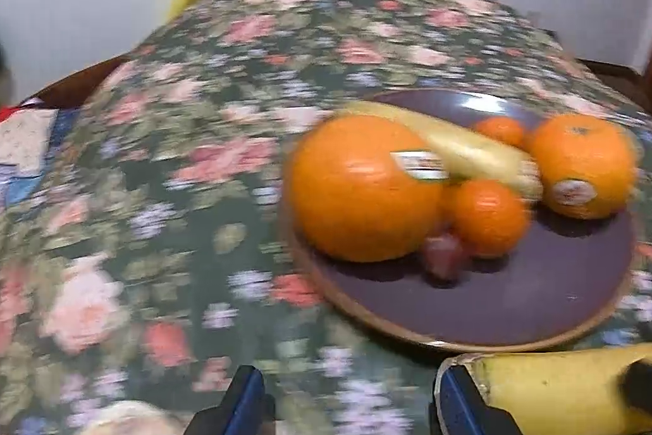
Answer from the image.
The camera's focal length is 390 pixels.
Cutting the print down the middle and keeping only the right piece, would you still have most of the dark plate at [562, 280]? Yes.
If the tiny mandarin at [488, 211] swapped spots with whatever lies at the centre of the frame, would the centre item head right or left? Right.
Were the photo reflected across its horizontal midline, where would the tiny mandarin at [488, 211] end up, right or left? Right.
